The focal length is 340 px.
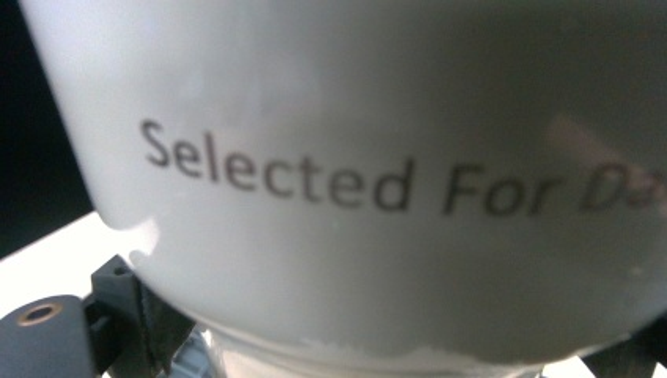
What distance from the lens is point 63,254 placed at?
339mm

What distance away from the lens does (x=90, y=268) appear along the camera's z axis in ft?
1.06

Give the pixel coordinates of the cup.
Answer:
[354,189]

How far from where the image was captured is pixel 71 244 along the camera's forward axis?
35.1 cm

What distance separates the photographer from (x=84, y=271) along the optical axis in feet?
1.05

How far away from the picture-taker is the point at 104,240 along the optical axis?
35.8 centimetres
